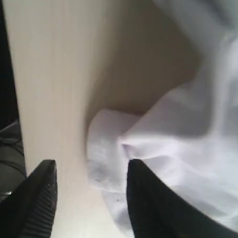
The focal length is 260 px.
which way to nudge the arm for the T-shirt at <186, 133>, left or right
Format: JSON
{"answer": "right"}
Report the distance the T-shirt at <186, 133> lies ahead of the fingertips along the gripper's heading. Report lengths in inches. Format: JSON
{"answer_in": 3.2}
